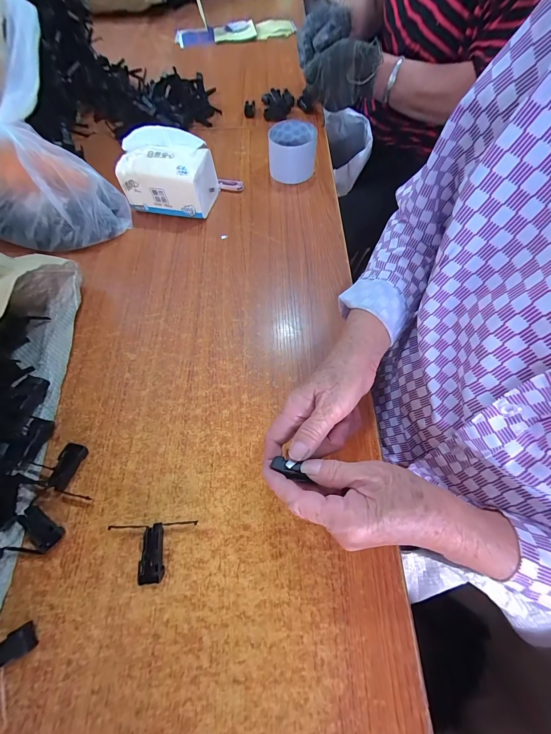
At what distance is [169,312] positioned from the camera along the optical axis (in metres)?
0.396

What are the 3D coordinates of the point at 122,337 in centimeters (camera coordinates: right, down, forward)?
(-20.9, -4.0, 37.8)

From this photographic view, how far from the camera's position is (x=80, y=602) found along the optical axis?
25.7 cm

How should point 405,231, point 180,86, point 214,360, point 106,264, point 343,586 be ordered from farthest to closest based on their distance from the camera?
point 180,86 > point 106,264 > point 214,360 > point 405,231 > point 343,586

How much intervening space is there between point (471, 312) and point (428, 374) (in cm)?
6.7

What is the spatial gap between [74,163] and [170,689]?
61.8 centimetres

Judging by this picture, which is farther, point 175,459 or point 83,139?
point 83,139

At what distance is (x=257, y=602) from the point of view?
0.256 meters

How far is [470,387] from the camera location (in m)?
0.228

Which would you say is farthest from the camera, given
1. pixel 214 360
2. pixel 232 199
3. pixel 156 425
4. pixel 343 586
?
pixel 232 199

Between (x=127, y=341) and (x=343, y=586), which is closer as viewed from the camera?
(x=343, y=586)

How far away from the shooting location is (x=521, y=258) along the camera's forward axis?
0.625 ft

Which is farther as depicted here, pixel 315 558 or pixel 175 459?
pixel 175 459

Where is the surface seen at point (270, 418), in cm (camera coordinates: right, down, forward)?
(-0.6, 6.1, 33.0)

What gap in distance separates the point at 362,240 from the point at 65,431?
0.670 m

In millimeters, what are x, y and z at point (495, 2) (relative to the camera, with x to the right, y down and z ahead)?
(340, -562, 427)

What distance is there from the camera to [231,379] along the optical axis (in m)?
0.352

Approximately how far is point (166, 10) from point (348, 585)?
1.534 metres

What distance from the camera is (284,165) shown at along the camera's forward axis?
1.595ft

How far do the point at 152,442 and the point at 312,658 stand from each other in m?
0.253

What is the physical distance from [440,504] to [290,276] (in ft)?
1.118

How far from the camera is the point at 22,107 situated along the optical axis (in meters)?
0.356

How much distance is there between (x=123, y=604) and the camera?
25.5cm
